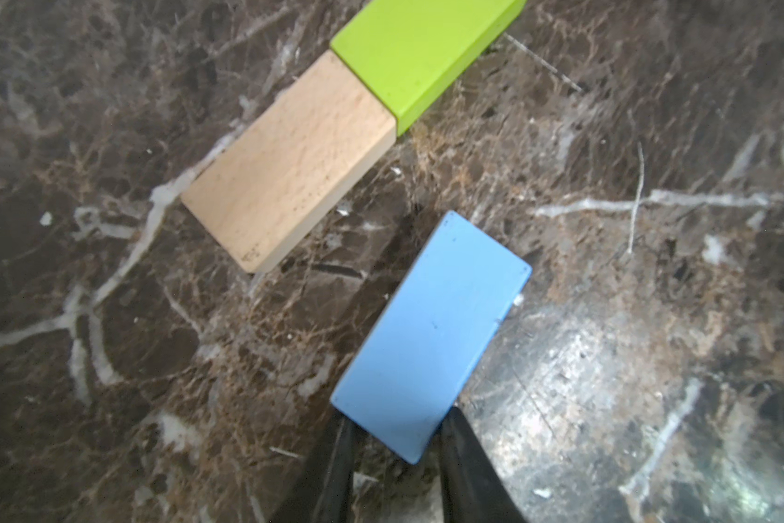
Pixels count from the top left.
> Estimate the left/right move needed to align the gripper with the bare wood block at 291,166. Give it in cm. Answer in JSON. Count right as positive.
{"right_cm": -3.0}
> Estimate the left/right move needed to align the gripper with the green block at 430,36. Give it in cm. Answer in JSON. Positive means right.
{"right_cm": 1.0}
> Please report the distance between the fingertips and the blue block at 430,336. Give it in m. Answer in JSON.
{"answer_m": 0.031}
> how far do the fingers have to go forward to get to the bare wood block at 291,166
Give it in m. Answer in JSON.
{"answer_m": 0.027}
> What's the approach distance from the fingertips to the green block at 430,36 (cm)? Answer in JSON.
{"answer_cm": 4.6}
